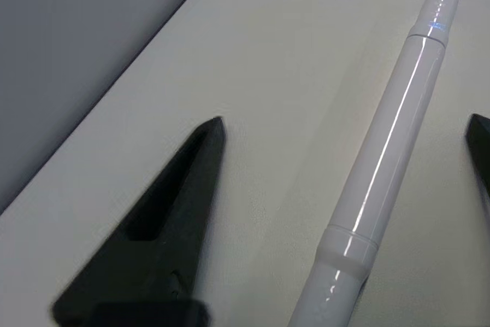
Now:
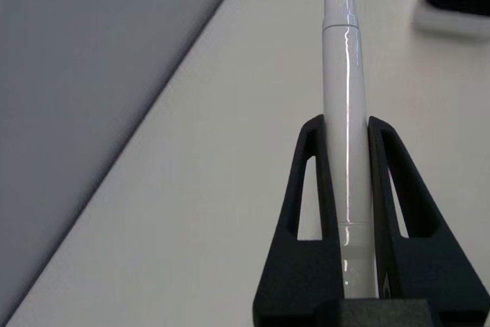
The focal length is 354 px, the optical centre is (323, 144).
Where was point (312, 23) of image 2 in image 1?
out of view
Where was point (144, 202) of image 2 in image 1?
[187, 92]
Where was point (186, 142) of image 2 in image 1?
[243, 28]
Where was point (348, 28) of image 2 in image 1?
moved
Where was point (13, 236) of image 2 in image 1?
[6, 104]
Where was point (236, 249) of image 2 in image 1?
[316, 155]
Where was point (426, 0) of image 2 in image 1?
out of view
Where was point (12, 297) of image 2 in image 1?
[1, 196]
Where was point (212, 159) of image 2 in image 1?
[278, 48]
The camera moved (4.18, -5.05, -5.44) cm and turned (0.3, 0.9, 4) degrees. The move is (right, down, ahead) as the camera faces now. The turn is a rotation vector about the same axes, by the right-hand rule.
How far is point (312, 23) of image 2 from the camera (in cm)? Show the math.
Match in image 1: out of view, so can't triangulate
Depth by eye ≈ 27.0 cm
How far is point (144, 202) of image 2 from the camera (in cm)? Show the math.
Match in image 1: (187, 92)
Lens distortion: small
With the camera's turn undone = (187, 92) rotated by (-0.3, -0.9, -4) degrees = (177, 103)
Parallax in y = 103 − 202 = -99 px
Pixels from centre = 103 − 144 = -41 px
Depth = (focal length × move down − pixels from centre × move ahead) / parallax = (354 × (-5.05) − (-41) × (-5.44)) / (-99) = (-1787.7 − 223.04) / (-99) = -2010.74 / (-99) = 20.3 cm
